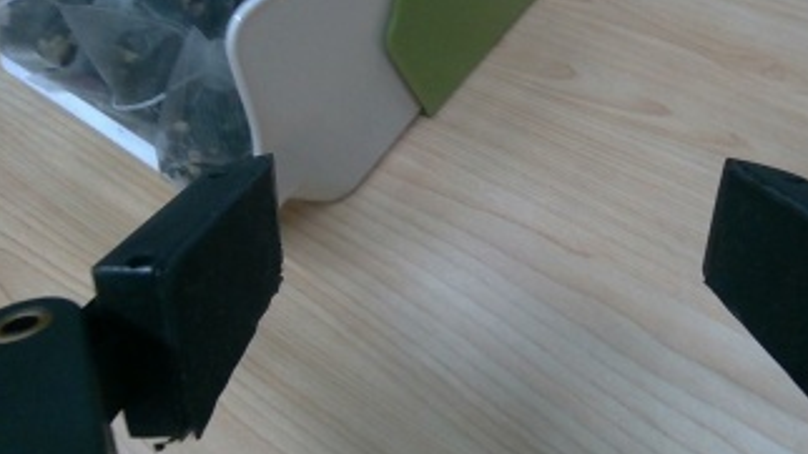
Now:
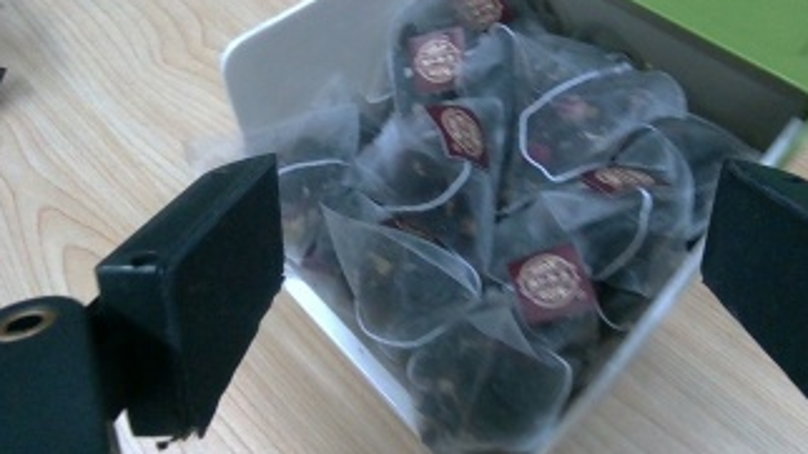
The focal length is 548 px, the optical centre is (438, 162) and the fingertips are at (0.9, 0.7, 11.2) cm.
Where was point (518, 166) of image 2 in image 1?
out of view
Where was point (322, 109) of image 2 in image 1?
out of view
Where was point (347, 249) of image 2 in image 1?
[89, 40]
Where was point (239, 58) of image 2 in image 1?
out of view
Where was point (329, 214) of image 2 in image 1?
[64, 9]
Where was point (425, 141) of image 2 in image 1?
out of view
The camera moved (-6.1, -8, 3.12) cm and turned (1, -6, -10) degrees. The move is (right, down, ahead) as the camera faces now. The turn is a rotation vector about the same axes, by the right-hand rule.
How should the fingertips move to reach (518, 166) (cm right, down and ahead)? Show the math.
Same point in image 1: out of view, so can't triangulate
Depth ≈ 16.0 cm
Right of the camera = (x - centre x) × depth / focal length = (518 - 438) × 16.0 / 548 = 2.3 cm
Down from the camera = (y - centre y) × depth / focal length = (166 - 162) × 16.0 / 548 = 0.1 cm
Offset = (right, down, depth) - fingertips = (2.3, 0.1, 16.0) - (0.9, 0.7, 11.2) = (1.4, -0.6, 4.8) cm
Would closing now pinch that exact spot? no
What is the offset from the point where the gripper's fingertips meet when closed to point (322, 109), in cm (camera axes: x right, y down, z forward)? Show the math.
Same point in image 1: out of view, so can't triangulate
Depth ≈ 18.9 cm
Right of the camera = (x - centre x) × depth / focal length = (322 - 438) × 18.9 / 548 = -4.0 cm
Down from the camera = (y - centre y) × depth / focal length = (109 - 162) × 18.9 / 548 = -1.8 cm
Offset = (right, down, depth) - fingertips = (-4.0, -1.8, 18.9) - (0.9, 0.7, 11.2) = (-4.9, -2.5, 7.7) cm
Would closing now pinch that exact spot? no
